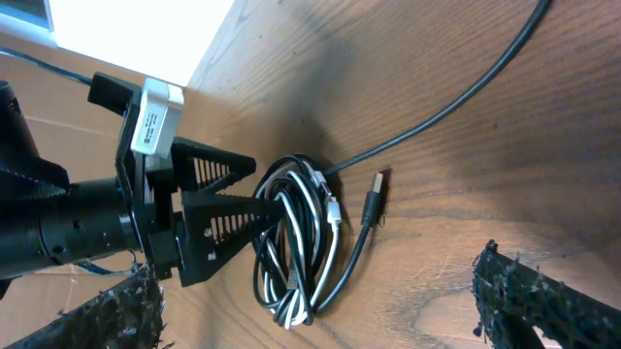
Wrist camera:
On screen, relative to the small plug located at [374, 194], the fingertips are lower.
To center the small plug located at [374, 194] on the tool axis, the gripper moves 0.041 metres to the right and 0.023 metres down.
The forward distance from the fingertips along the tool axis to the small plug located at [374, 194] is 0.103 metres.
